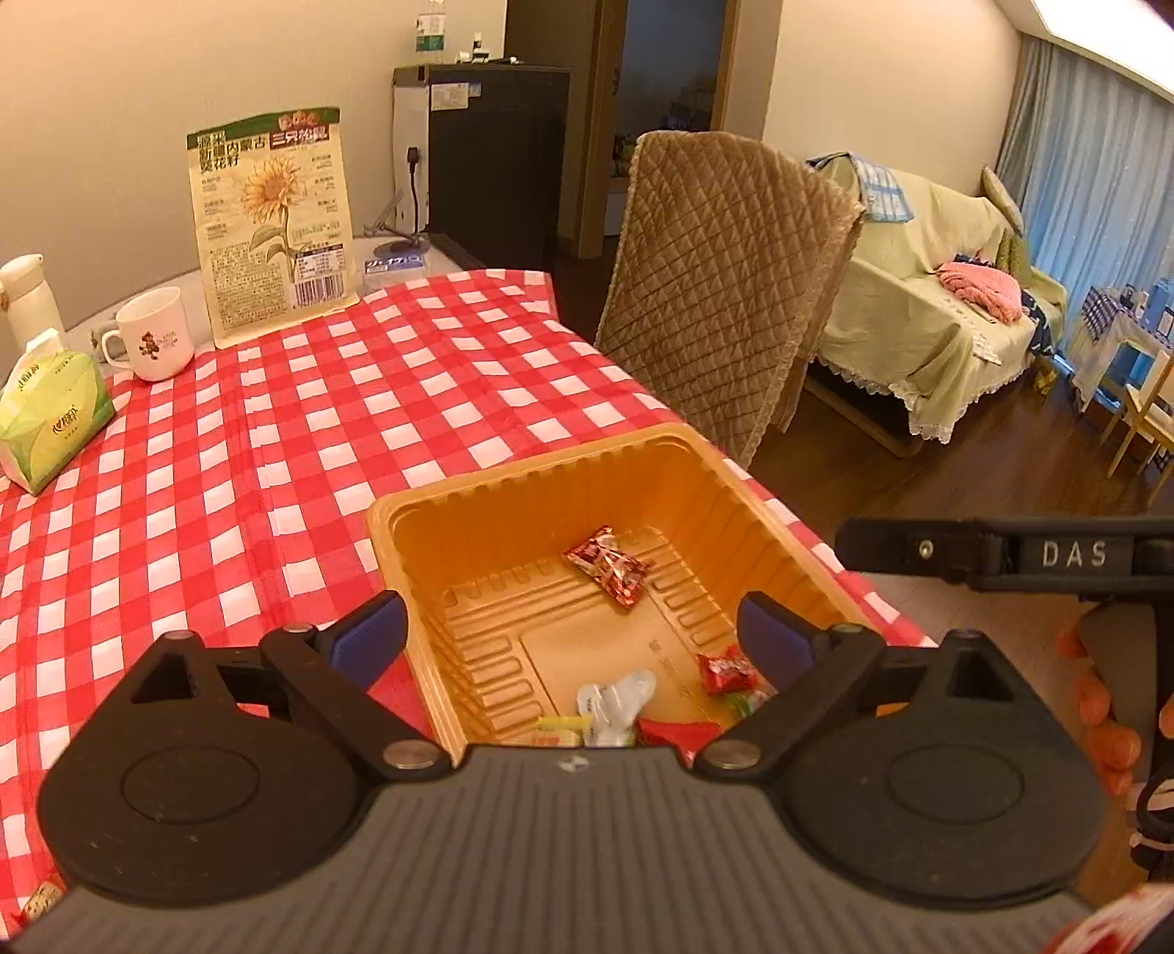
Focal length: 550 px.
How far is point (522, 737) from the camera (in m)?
0.263
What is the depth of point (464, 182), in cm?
95.6
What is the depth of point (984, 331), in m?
1.824
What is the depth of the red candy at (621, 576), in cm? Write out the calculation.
Actual span ≈ 5.0 cm
Edges: (585, 540), (642, 596)
Apparent span = sqrt((642 - 585)^2 + (596 - 540)^2) = 80 px
Distance = focal length * actual span / apparent span = 550 * 5.0 / 80 = 34.4 cm
